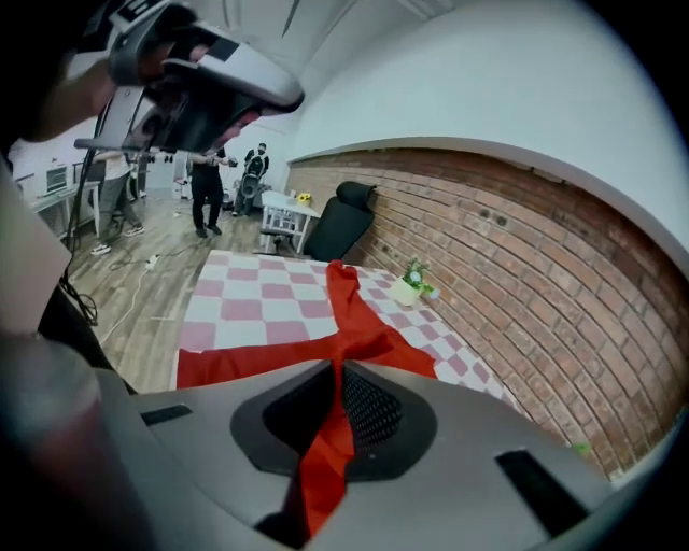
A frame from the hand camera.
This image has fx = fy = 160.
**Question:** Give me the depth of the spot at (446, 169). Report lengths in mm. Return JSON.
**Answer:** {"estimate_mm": 575}

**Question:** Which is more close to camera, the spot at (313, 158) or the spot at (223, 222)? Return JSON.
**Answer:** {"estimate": "spot at (313, 158)"}

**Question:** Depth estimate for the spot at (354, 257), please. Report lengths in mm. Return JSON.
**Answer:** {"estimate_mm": 1126}

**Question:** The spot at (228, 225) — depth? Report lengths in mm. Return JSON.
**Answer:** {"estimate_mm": 2464}

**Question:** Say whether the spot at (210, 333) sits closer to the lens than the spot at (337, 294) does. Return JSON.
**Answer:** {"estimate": true}

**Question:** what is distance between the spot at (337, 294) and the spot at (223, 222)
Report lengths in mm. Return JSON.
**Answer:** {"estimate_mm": 3155}

